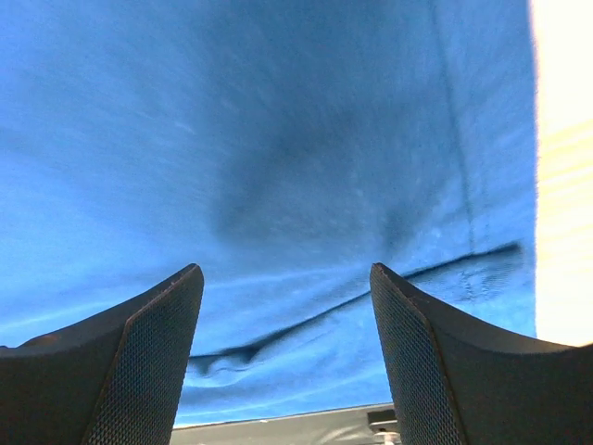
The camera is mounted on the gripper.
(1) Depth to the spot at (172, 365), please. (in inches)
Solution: 4.6 in
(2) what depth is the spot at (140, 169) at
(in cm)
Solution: 13.7 cm
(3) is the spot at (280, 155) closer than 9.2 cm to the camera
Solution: No
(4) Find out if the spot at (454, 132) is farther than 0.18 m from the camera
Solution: No
